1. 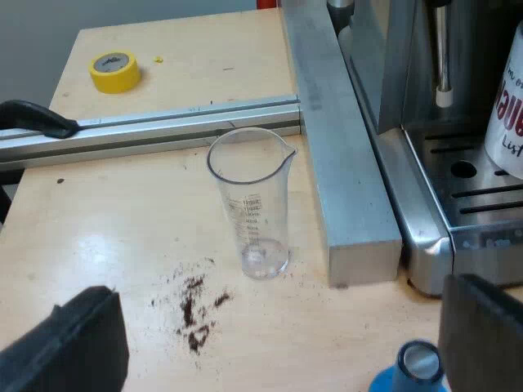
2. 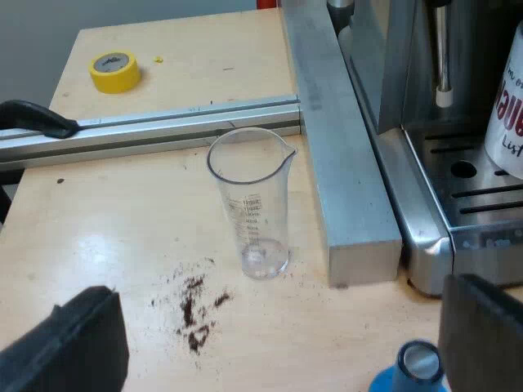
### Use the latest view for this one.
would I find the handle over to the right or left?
Left.

